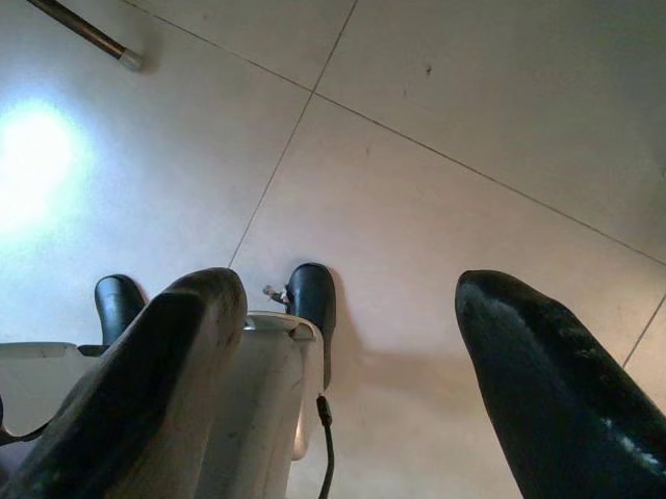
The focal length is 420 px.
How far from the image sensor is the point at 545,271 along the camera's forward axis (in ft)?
2.026

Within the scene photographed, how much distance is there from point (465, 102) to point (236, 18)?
1.190 ft

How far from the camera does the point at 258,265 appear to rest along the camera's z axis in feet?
2.109

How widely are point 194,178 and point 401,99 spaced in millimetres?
330

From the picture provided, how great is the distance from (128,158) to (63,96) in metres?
0.136

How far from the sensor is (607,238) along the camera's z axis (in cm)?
61.2

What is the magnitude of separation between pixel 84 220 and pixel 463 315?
2.248ft

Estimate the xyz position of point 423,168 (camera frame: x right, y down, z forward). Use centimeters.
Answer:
(13.2, -11.2, 62.0)

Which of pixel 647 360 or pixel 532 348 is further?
pixel 647 360

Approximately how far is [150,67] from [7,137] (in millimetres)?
244

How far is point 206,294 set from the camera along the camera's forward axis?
0.261 ft

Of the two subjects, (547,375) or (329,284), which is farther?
(329,284)

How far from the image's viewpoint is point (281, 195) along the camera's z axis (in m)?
0.635

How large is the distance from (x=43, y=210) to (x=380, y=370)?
575 millimetres

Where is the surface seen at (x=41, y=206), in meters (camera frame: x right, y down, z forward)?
(-0.452, -0.059, 0.649)

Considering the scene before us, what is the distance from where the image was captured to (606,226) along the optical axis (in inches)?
24.07

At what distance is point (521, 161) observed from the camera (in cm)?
61.2

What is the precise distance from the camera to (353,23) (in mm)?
618

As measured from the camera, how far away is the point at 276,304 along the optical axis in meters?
0.641

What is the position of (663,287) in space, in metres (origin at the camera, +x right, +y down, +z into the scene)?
(0.480, 0.062, 0.609)

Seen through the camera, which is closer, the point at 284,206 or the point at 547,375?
the point at 547,375
